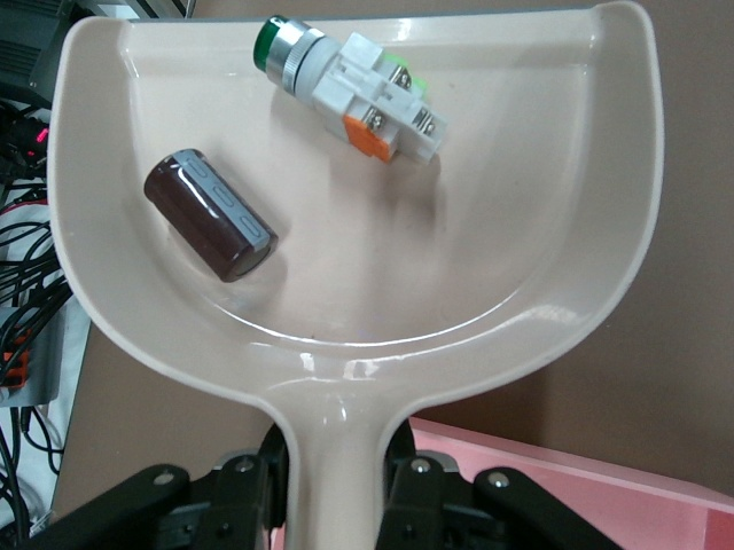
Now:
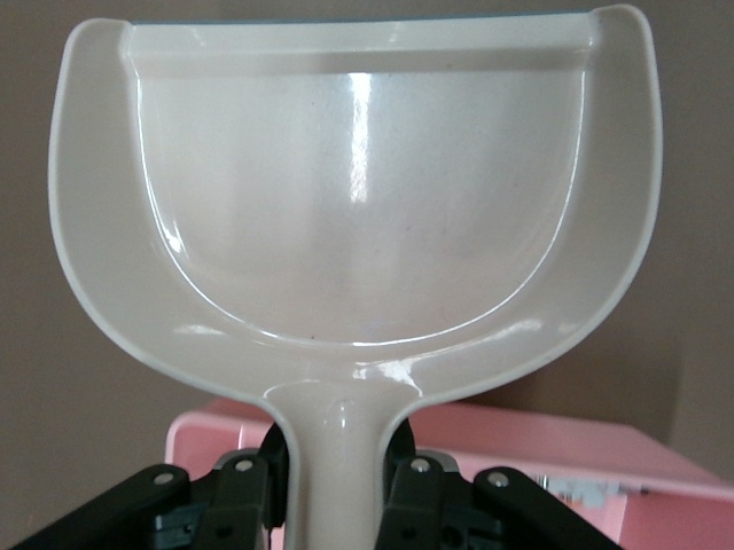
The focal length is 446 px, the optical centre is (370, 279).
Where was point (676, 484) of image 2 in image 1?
out of view
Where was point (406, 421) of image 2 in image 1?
on the gripper
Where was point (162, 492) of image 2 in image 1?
on the gripper
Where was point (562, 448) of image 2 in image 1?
[632, 475]
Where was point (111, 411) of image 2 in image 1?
[223, 424]
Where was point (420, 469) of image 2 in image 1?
on the gripper
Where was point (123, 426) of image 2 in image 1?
[231, 438]
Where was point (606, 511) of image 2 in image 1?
out of view
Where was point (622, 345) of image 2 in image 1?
[684, 402]
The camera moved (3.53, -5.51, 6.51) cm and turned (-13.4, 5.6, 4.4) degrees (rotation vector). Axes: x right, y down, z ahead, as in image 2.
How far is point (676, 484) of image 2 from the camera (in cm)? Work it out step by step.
In image 1: out of view, so can't triangulate
Estimated depth ≈ 23.0 cm
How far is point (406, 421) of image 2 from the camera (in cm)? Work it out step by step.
In image 1: it moves with the camera, so can't triangulate
Estimated depth ≈ 14.6 cm
